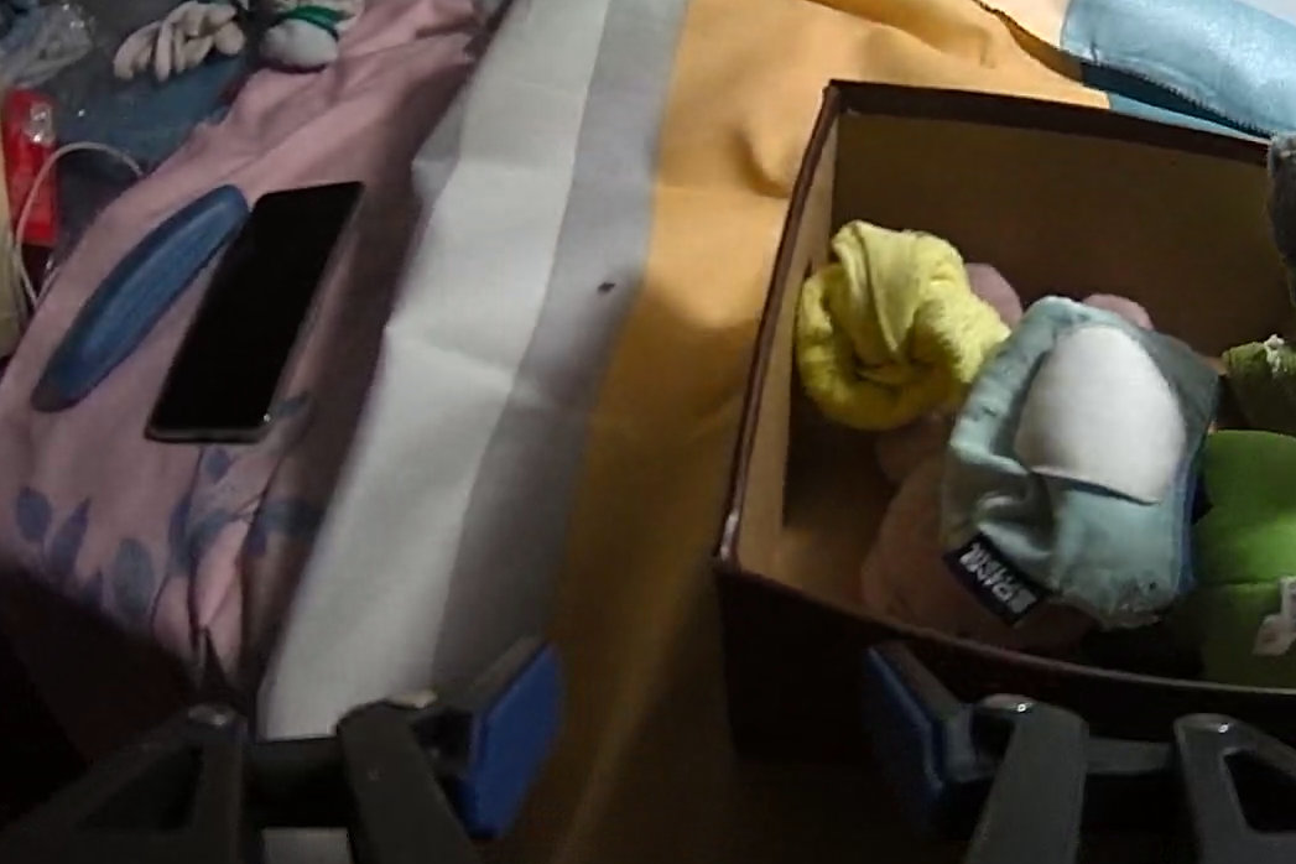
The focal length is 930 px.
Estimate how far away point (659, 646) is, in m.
0.295
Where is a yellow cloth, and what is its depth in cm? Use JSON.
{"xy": [891, 337], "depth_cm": 28.9}
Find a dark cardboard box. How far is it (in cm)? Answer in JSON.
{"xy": [1071, 197], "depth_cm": 32.6}
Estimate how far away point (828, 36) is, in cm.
45.6
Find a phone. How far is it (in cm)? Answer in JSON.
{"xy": [232, 359], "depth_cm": 40.3}
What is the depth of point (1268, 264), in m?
0.325
